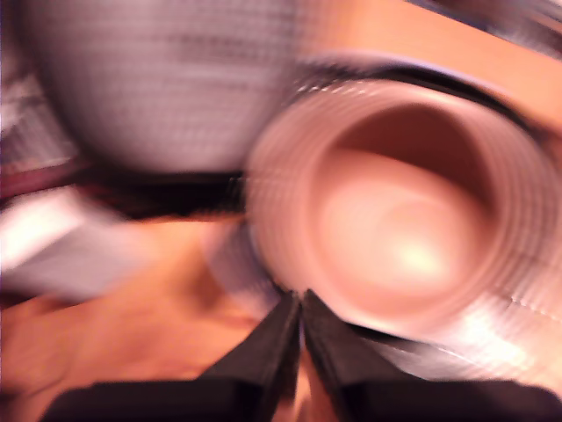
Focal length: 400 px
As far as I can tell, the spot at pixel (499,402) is 2.1 inches from the camera.
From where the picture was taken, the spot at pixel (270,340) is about 3.8 inches away.
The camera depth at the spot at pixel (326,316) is 4.3 inches.
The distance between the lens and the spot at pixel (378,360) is 3.4 inches.
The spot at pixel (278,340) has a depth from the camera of 3.8 inches.
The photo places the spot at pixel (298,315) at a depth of 4.6 inches.
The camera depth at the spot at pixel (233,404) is 2.2 inches.
